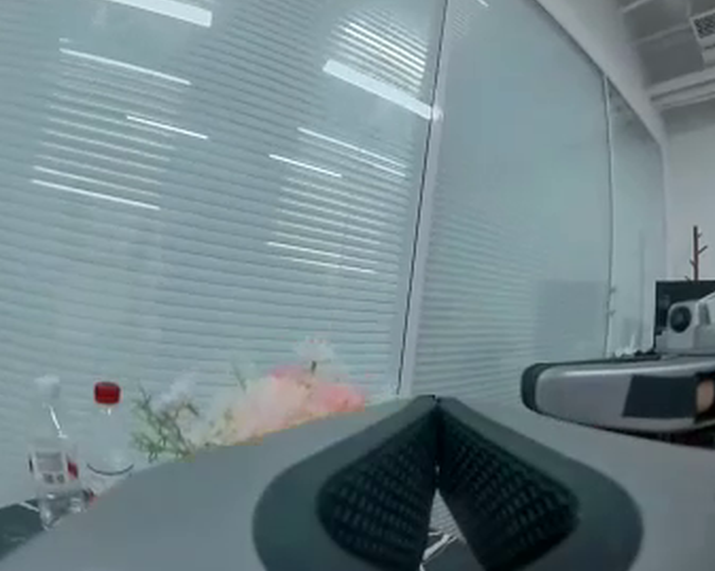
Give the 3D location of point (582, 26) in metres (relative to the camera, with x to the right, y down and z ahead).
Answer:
(1.141, -1.382, 1.088)

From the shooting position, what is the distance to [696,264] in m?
1.45

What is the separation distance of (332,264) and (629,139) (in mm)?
1898

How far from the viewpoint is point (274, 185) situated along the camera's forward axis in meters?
0.64

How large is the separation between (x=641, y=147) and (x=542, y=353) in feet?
5.46

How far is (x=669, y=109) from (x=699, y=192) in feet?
2.81

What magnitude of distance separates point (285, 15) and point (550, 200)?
3.343 ft

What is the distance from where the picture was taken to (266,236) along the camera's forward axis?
64.1cm

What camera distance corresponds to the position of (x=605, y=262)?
1.19 m

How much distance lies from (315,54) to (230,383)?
0.73 meters

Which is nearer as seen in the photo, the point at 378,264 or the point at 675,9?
the point at 378,264

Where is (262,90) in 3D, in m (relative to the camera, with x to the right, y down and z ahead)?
(-0.217, -0.399, 0.606)

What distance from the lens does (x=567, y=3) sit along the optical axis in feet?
3.38

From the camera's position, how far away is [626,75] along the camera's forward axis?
132.8 centimetres

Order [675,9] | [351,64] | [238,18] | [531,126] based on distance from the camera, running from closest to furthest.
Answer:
[238,18] → [351,64] → [531,126] → [675,9]

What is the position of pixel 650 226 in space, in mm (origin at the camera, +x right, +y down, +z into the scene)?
(1818, -328, 1458)

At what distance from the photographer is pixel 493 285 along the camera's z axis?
34.75 inches

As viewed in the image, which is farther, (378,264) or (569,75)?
(569,75)

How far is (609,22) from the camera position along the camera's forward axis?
1.25 meters

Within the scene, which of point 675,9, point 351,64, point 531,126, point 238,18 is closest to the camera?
point 238,18

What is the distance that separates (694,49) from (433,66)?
275.2cm

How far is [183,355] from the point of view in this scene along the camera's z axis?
1.955 ft

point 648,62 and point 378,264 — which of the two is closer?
point 378,264
